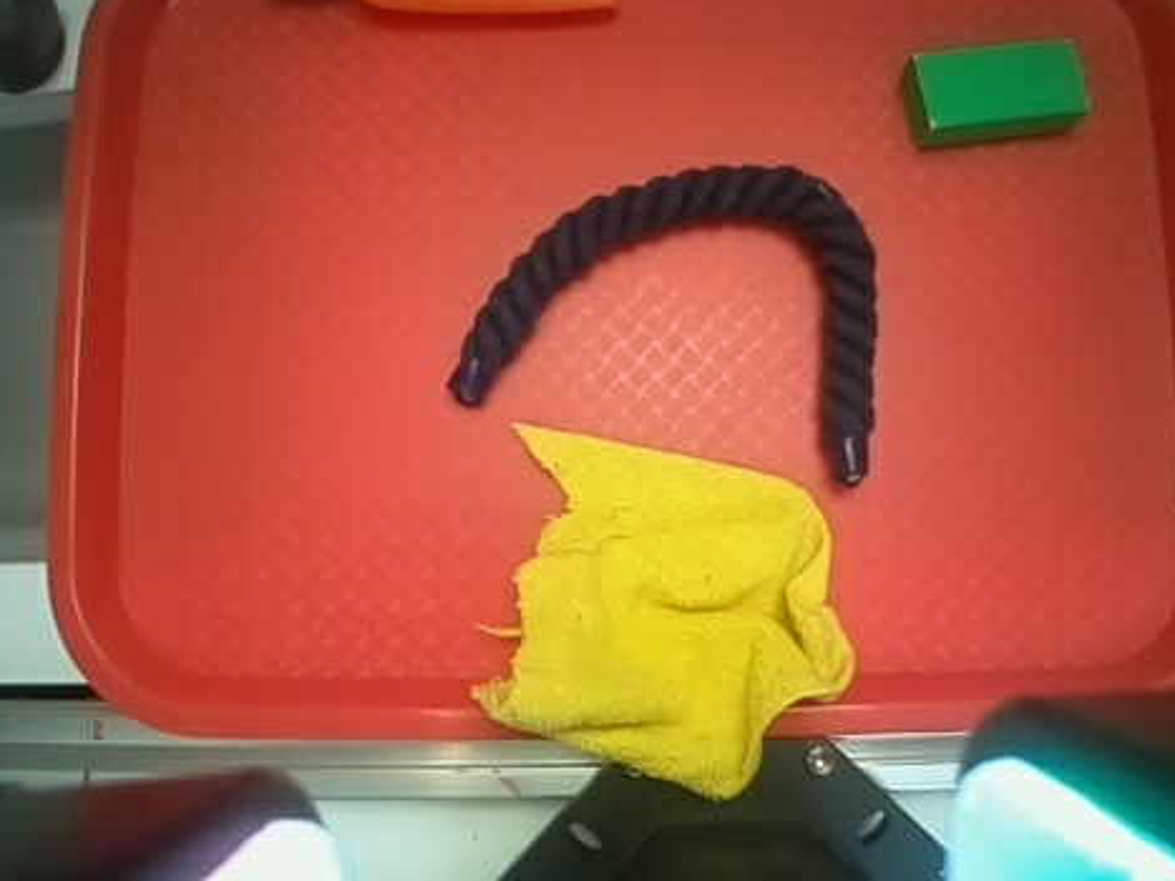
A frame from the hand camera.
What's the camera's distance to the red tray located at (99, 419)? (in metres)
Approximately 0.286m.

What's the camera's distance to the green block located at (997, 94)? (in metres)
Approximately 0.289m.

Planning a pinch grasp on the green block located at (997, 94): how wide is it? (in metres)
Approximately 0.034m.

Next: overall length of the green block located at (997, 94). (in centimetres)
Approximately 6.7cm.

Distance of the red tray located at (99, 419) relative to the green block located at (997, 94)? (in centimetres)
Approximately 34.2cm.

